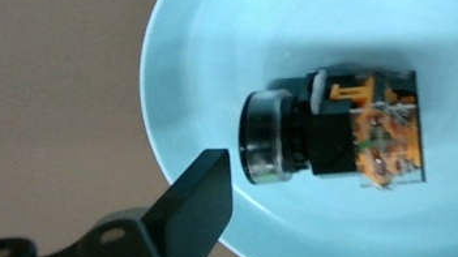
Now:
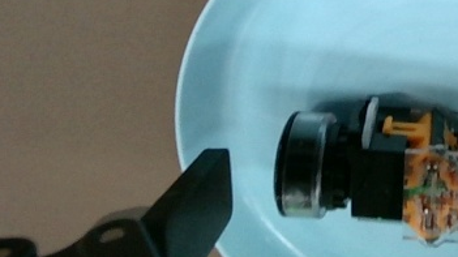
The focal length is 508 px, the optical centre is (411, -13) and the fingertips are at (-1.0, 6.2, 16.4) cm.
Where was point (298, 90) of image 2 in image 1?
[252, 72]
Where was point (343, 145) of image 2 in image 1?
[297, 115]
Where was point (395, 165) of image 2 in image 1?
[343, 124]
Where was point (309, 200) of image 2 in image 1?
[273, 166]
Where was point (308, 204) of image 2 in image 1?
[273, 170]
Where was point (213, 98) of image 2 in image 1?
[175, 89]
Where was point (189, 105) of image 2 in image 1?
[154, 98]
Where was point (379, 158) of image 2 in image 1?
[328, 121]
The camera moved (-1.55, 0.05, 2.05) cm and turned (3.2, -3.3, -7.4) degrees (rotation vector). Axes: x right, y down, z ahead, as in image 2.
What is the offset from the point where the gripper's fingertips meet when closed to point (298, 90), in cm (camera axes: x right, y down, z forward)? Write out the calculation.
Same point in image 1: (252, 72)
Lens distortion: small
With the camera's turn undone = (252, 72) rotated by (-3.2, 3.3, 7.4) degrees = (271, 80)
Shift in x = 271 - 298 = -27 px
Pixels from centre = 271 - 411 = -140 px
Depth = (focal length · move right - pixels from centre · move ahead) / shift = (508 · (-1.55) - (-140) · 2.05) / (-27) = (-787.4 - (-287)) / (-27) = -500.4 / (-27) = 18.5 cm
Right of the camera = (x - centre x) · depth / focal length = (298 - 411) · 18.5 / 508 = -4.1 cm
Down from the camera = (y - centre y) · depth / focal length = (90 - (-13)) · 18.5 / 508 = 3.8 cm
Offset = (right, down, depth) - fingertips = (-4.1, 3.8, 18.5) - (-1.0, 6.2, 16.4) = (-3.1, -2.4, 2.1) cm
Would the fingertips close on that exact spot? no
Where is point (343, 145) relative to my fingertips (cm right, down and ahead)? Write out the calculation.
Same point in image 1: (297, 115)
Lens distortion: small
With the camera's turn undone = (297, 115) rotated by (-3.2, 3.3, 7.4) degrees = (309, 130)
Shift in x = 309 - 343 = -34 px
Pixels from centre = 309 - 411 = -102 px
Depth = (focal length · move right - pixels from centre · move ahead) / shift = (508 · (-1.55) - (-102) · 2.05) / (-34) = (-787.4 - (-209.1)) / (-34) = -578.3 / (-34) = 17.0 cm
Right of the camera = (x - centre x) · depth / focal length = (343 - 411) · 17.0 / 508 = -2.3 cm
Down from the camera = (y - centre y) · depth / focal length = (145 - (-13)) · 17.0 / 508 = 5.3 cm
Offset = (right, down, depth) - fingertips = (-2.3, 5.3, 17.0) - (-1.0, 6.2, 16.4) = (-1.3, -0.9, 0.6) cm
Would the fingertips close on that exact spot? maybe
